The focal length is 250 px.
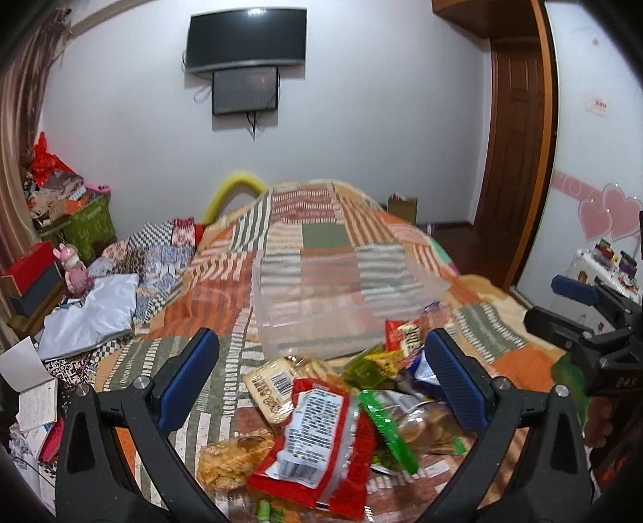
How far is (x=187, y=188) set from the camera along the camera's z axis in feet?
4.54

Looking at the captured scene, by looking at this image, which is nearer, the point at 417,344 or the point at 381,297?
the point at 417,344

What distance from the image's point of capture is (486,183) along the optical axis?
1.85 meters

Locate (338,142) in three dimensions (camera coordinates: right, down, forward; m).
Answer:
(0.106, -0.786, 1.518)

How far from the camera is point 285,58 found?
1.09 metres

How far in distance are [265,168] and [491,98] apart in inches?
83.03

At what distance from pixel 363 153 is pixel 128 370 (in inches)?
67.81

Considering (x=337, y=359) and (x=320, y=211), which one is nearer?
(x=337, y=359)

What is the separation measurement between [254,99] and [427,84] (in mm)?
1291

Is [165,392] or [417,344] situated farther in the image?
[417,344]

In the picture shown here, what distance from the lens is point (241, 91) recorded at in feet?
3.70

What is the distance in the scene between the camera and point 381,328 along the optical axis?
13.20 inches

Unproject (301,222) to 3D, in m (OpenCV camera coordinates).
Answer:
(-0.055, -0.096, 0.623)

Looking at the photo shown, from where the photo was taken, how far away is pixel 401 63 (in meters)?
1.29

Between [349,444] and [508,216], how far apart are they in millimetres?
2207

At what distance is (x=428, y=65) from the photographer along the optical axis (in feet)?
4.37

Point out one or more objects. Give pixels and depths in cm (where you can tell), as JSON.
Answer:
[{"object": "wall screen", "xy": [247, 38]}, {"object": "clear bin", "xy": [342, 297]}, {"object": "red packet", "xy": [317, 438], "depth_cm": 14.3}]

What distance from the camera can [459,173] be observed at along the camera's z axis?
1894mm
